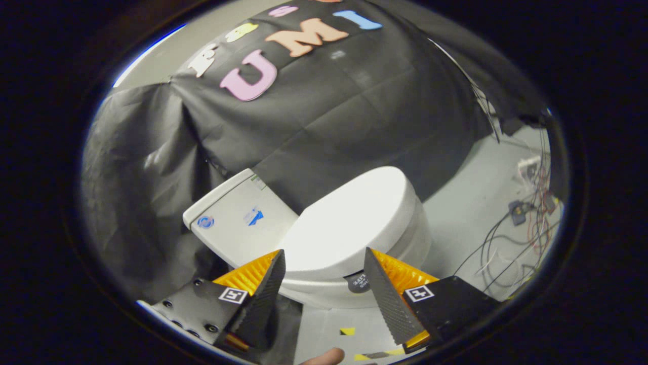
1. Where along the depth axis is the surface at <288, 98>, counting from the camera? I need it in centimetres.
It's roughly 63.8 cm from the lens.
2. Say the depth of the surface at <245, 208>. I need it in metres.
It's about 0.502 m away.
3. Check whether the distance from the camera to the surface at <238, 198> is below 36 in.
yep
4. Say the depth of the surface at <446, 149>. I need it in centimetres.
I'd estimate 65.0 cm.
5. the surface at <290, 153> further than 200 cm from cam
nope
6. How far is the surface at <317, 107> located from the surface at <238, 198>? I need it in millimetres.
Around 533 mm, point to point.
